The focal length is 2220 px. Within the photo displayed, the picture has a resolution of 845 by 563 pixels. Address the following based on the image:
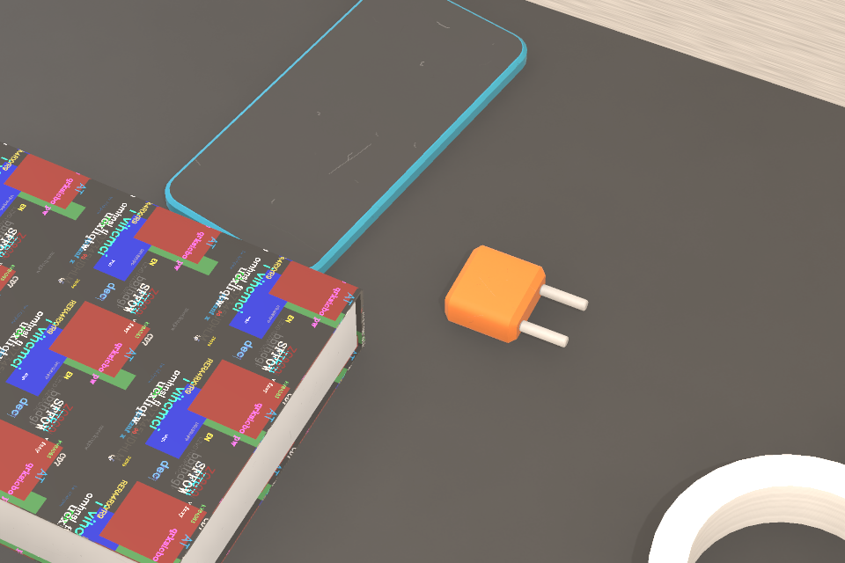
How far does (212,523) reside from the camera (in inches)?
29.98

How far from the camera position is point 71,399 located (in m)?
0.78

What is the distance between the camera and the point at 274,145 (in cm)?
88.9

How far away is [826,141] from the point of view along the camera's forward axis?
901 millimetres

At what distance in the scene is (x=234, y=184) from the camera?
0.88m

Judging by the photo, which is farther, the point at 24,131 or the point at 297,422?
the point at 24,131

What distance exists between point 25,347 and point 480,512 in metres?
0.17

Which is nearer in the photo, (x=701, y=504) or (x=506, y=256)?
(x=701, y=504)

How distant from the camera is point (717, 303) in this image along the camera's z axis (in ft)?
2.79

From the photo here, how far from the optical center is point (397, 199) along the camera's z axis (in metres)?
0.88

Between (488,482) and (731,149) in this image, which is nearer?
(488,482)

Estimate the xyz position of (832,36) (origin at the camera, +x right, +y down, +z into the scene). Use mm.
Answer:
(216, -129, 1171)

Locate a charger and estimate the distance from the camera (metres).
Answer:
[503, 296], 0.834 metres

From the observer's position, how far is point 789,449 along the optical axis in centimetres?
80.9

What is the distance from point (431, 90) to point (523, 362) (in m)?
0.14

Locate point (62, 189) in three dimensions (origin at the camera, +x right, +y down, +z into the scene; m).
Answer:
(-0.136, -0.035, 0.839)

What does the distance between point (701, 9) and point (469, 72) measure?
320 millimetres

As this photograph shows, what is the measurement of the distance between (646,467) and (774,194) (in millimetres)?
142
